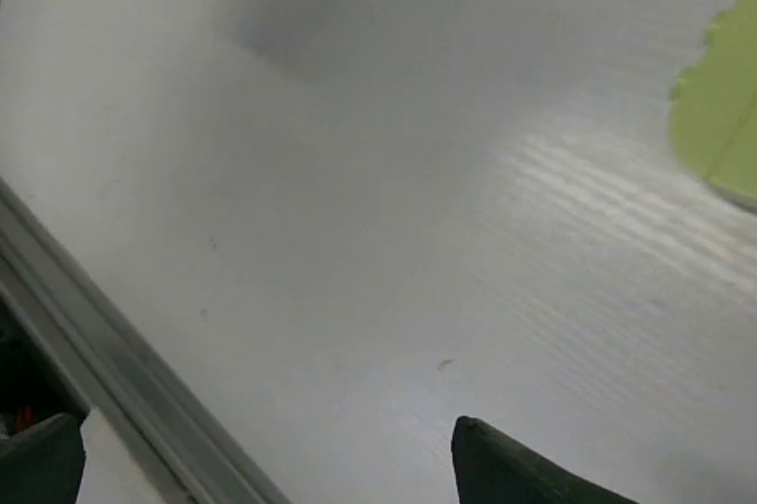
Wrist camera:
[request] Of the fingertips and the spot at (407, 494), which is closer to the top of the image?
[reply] the fingertips
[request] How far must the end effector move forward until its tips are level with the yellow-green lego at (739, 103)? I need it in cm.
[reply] 8.5
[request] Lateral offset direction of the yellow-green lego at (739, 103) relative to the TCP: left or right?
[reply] right
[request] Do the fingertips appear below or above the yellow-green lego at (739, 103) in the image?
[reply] below
